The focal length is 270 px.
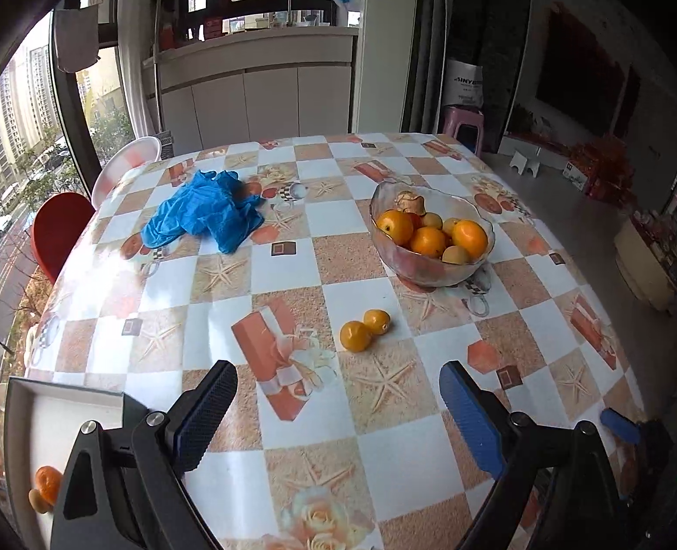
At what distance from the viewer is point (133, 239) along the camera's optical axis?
0.276 metres

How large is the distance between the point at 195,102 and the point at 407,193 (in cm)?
142.6

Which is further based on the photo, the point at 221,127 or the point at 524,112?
the point at 524,112

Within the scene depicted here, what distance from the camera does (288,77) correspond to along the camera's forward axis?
110.2 centimetres

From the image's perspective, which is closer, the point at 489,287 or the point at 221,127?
the point at 489,287

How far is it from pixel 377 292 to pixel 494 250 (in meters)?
0.165

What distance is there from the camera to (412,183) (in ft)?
1.218

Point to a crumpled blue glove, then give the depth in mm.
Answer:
(205, 211), 265 mm

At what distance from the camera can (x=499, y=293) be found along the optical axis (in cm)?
24.1

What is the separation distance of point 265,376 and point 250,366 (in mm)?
14

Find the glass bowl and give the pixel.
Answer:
[431, 239]

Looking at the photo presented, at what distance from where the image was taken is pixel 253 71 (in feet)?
3.382

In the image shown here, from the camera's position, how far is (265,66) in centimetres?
102.6

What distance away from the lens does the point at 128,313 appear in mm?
205

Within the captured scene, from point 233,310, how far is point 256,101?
1395 mm

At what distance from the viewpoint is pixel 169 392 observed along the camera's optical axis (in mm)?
163

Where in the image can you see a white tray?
(53,417)

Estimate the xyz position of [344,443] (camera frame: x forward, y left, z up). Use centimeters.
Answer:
(15.1, -0.4, -11.0)

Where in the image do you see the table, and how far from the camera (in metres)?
(292, 261), 0.256 metres

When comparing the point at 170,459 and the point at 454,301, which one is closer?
the point at 170,459

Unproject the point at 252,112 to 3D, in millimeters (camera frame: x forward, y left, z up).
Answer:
(1210, 466, 890)
